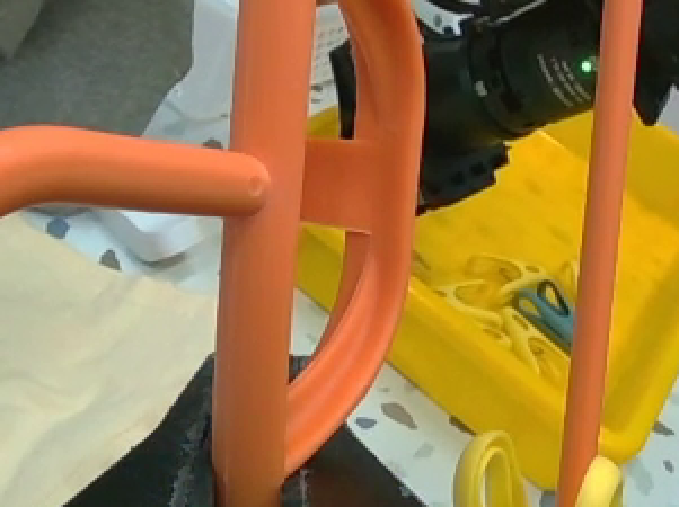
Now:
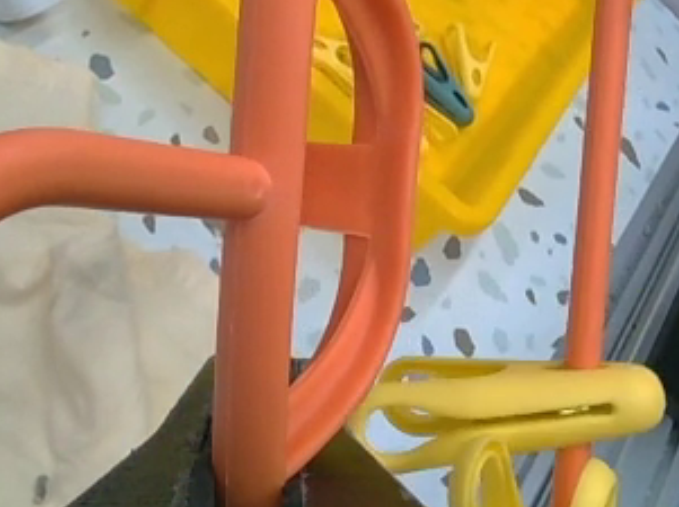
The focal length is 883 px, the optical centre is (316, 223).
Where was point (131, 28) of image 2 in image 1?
hidden
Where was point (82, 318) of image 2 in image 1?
out of view
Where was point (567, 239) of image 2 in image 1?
out of view
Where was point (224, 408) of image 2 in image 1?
on the gripper
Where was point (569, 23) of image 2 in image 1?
out of view
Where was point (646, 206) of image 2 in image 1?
out of view
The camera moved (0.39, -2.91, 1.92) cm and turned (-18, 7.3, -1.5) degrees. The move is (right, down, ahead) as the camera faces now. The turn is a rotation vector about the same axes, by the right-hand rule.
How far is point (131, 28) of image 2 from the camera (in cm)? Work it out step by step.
In image 1: hidden, so can't triangulate
Depth ≈ 45.3 cm
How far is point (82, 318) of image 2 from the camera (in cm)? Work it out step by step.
In image 1: out of view, so can't triangulate
Depth ≈ 32.7 cm
